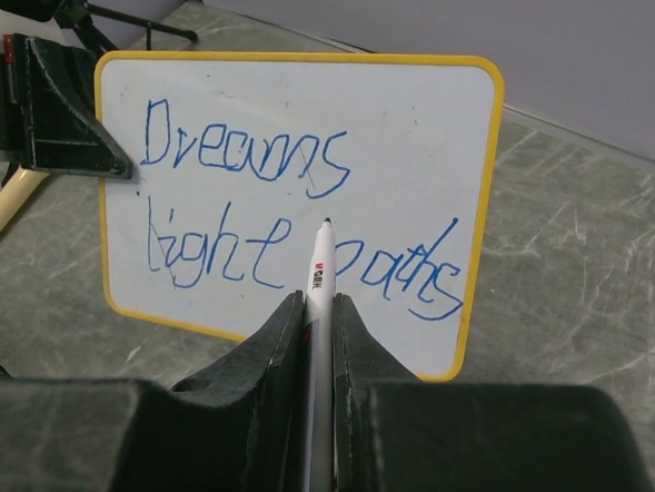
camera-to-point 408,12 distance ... 27 inches
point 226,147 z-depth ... 13 inches
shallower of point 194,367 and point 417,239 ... point 417,239
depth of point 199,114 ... 13 inches
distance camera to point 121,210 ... 14 inches
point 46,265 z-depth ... 26 inches
